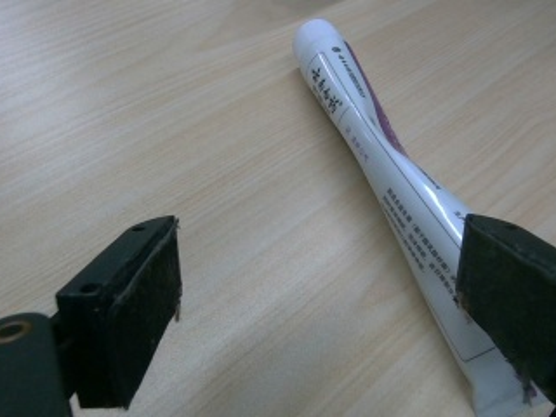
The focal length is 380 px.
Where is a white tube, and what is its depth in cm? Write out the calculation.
Location: (424, 212)
Edge pixels: (392, 227), (453, 196)
Apparent size = √((453 − 392)² + (227 − 196)²) = 68 px
Physical size ≈ 2.4 cm
Depth = focal length × physical size / apparent size = 380 × 2.4 / 68 = 13.4 cm
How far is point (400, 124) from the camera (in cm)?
20.2
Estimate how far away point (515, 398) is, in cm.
10.1
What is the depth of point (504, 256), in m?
0.078
